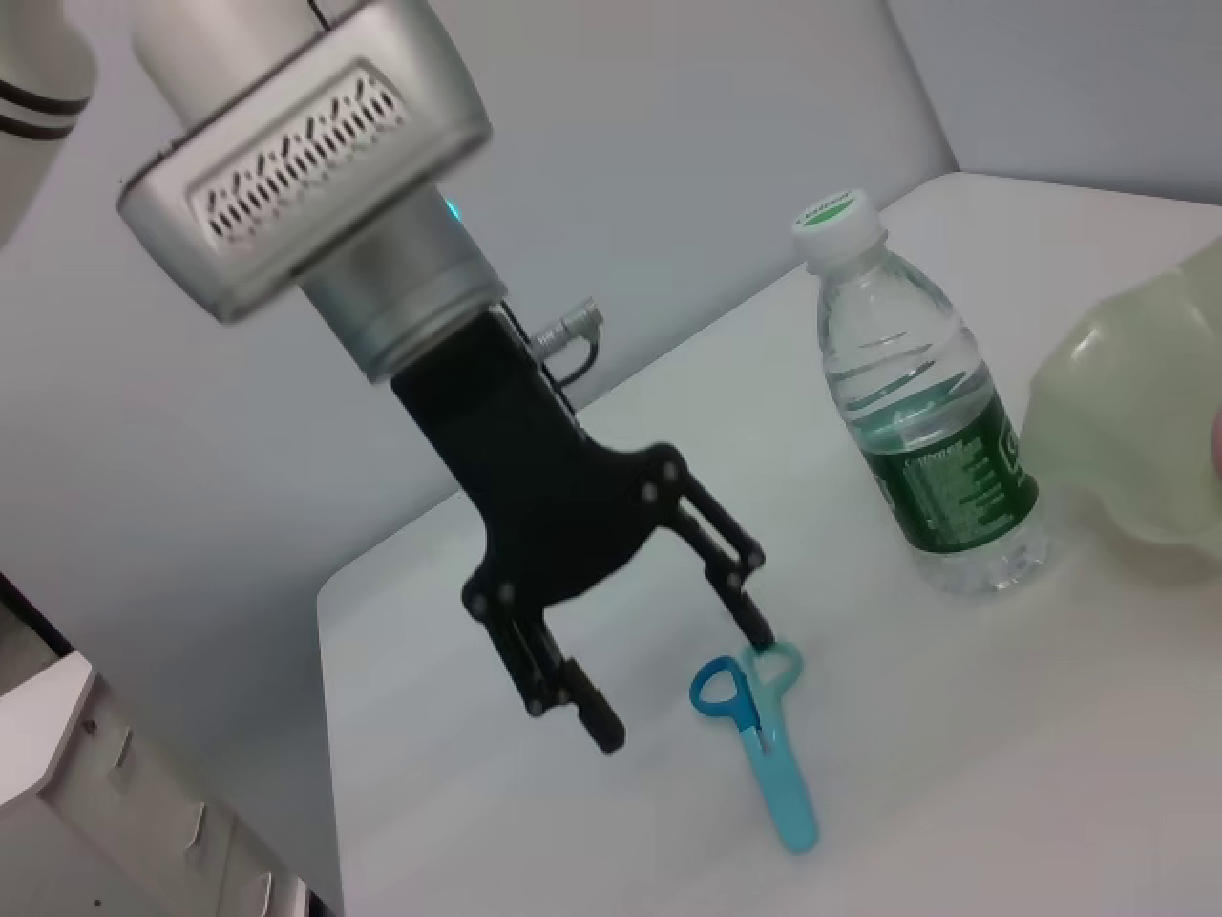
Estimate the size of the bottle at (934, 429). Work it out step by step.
Actual size ~ 17.8 cm
Edges: (821, 203), (1012, 584)
Size in pixels = sqrt((1012 - 821)**2 + (584 - 203)**2) = 426 px
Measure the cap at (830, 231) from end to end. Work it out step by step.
Actual size ~ 3.0 cm
Edges: (800, 247), (875, 210)
Size in pixels = sqrt((875 - 800)**2 + (247 - 210)**2) = 84 px
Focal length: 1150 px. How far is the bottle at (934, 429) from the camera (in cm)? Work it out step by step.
Depth = focal length * actual size / size in pixels = 1150 * 17.8 / 426 = 48.1 cm
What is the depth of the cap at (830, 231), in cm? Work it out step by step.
Depth = focal length * actual size / size in pixels = 1150 * 3.0 / 84 = 41.1 cm
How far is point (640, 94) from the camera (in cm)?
83.3
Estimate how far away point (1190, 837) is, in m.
0.36
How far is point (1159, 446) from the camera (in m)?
0.49
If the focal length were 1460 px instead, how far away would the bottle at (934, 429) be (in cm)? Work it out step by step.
Depth = focal length * actual size / size in pixels = 1460 * 17.8 / 426 = 61.0 cm
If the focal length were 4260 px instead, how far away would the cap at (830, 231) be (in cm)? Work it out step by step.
Depth = focal length * actual size / size in pixels = 4260 * 3.0 / 84 = 152.1 cm
